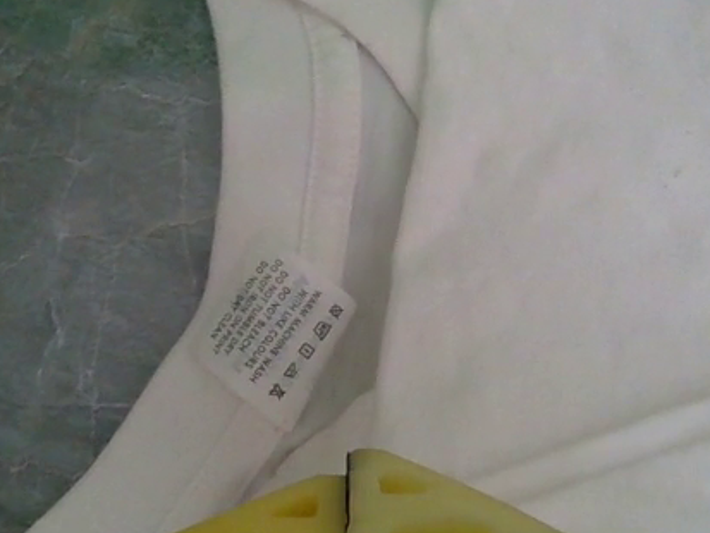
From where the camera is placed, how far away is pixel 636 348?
15.1cm

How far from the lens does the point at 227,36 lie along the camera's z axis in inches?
5.55

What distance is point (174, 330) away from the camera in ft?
0.466

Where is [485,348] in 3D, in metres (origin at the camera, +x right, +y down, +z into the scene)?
(0.028, 0.017, 0.146)

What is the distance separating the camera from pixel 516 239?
0.150 meters

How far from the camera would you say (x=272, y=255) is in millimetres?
142

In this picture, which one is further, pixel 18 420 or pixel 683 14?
pixel 683 14

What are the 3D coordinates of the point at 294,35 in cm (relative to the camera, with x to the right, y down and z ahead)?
(-1.3, -5.0, 14.3)

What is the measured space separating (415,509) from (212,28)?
0.111 metres

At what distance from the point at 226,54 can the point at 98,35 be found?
28 millimetres

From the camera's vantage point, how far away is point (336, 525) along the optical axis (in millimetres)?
74

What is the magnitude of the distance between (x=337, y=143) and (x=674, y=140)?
0.259 ft

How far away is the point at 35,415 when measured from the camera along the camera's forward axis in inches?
5.41

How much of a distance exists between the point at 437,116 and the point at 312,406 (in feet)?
0.227

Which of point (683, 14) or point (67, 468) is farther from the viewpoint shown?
point (683, 14)

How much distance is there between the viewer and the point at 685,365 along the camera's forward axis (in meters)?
0.153
